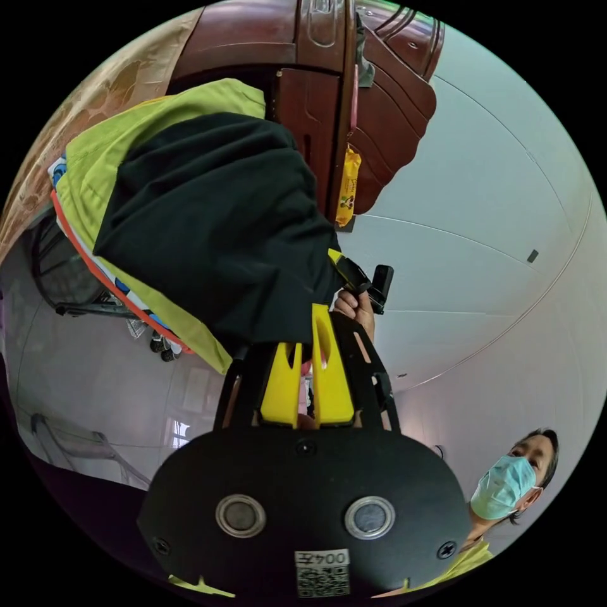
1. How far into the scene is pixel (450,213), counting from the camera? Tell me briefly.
Pixel (450,213) is at a depth of 21.1 inches.
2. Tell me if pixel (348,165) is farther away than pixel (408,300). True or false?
false
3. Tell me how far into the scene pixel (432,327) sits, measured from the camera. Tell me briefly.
From the viewpoint of this photo, pixel (432,327) is 45.4 inches away.
